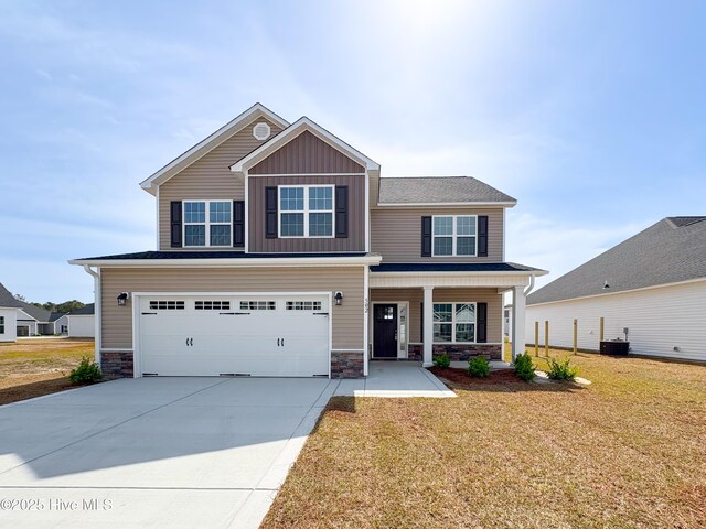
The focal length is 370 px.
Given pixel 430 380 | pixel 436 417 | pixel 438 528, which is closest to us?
pixel 438 528

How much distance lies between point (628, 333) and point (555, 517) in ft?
60.7

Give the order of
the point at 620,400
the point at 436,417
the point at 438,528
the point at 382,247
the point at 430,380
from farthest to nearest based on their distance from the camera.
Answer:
1. the point at 382,247
2. the point at 430,380
3. the point at 620,400
4. the point at 436,417
5. the point at 438,528

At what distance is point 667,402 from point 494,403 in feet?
12.6

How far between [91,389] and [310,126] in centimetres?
914

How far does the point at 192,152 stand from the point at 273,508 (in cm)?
1169

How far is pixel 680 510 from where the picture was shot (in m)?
3.66

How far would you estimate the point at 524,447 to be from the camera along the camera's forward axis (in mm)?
5207

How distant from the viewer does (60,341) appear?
32.0m

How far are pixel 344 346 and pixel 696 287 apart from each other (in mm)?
14284

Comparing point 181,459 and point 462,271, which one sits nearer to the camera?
point 181,459

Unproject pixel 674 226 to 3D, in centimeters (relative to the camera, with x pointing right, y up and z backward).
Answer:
(1718, 203, -1995)

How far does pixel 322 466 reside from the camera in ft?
14.8

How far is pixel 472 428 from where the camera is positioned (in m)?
6.05

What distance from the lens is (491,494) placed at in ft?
12.8

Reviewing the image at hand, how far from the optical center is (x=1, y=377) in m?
11.4

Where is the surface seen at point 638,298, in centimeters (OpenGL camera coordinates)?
(1342, -158, -1758)

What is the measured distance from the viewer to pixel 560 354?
18.7m

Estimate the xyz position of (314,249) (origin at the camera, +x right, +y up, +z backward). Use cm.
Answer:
(-116, 45, -1140)

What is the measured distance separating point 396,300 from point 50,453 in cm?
1090

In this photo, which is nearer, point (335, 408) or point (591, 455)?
point (591, 455)

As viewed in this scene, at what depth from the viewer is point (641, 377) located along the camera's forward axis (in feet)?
36.6

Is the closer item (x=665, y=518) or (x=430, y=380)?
(x=665, y=518)
